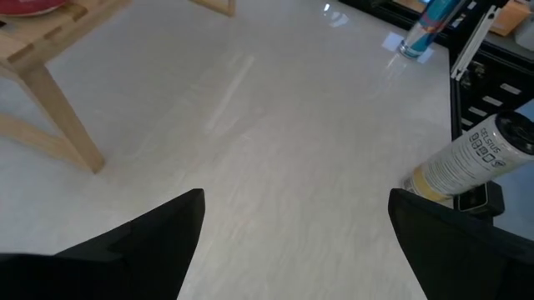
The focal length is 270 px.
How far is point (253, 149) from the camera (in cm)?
37.3
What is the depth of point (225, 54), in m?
0.46
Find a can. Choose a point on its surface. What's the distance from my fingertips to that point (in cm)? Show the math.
Where the fingertips would meet: pixel (294, 200), depth ≈ 11.0 cm
Can: pixel (492, 149), depth ≈ 26.7 cm
Forward = object depth − fingertip depth = 26.7 − 11.0 = 15.7 cm
Right of the fingertips ≈ 21.3 cm
Down from the fingertips ≈ -2.2 cm
Total distance = √(forward² + right² + down²) = √(15.7² + 21.3² + (-2.2)²) = 26.6 cm
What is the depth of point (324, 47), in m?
0.53
